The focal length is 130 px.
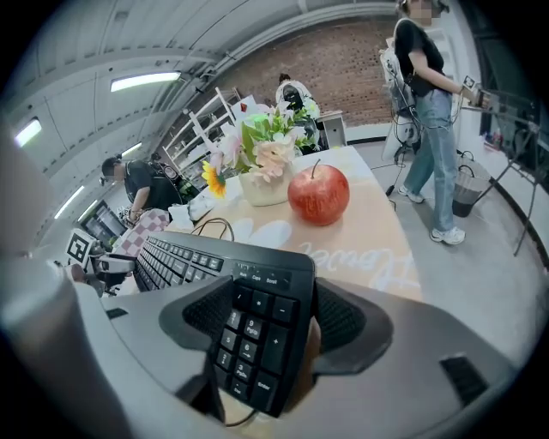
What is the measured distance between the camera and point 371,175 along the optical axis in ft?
0.70

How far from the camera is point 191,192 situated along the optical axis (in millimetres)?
1458

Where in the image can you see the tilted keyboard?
(249, 325)

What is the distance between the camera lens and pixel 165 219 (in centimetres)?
108.1

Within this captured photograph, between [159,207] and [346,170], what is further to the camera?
[159,207]

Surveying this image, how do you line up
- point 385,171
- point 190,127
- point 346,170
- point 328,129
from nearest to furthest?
point 346,170, point 385,171, point 328,129, point 190,127

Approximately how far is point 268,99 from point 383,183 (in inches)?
108.15

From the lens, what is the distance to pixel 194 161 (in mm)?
3405

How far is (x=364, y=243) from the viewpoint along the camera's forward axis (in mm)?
133

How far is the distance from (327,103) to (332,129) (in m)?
0.56

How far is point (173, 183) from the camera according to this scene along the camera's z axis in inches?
48.31

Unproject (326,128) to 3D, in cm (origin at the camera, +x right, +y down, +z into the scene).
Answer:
(108.1, -176.9, 223.0)

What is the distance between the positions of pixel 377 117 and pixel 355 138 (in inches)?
26.02

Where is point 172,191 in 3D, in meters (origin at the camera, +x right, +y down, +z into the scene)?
(-1.102, -0.259, 1.204)

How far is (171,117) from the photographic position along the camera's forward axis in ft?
9.76

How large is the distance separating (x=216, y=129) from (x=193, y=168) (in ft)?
4.66

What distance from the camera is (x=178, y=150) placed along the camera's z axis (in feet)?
10.77

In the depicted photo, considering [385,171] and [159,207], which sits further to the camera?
[385,171]
